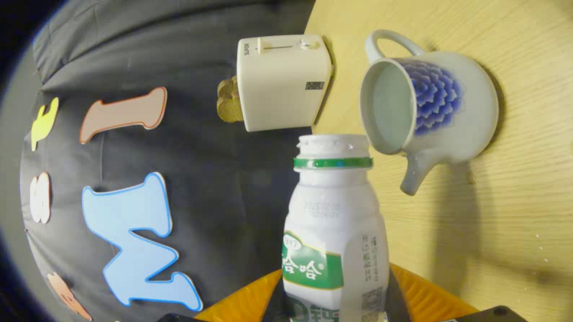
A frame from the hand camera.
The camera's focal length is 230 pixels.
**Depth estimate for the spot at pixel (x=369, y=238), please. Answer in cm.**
about 9.0 cm

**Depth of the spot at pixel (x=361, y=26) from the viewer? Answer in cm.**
about 25.2 cm

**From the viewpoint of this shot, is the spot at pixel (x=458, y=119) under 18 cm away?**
yes

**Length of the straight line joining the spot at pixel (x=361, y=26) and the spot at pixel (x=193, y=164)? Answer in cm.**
about 46.5 cm

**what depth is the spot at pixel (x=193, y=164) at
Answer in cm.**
about 51.6 cm

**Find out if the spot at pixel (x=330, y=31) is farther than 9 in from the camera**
yes

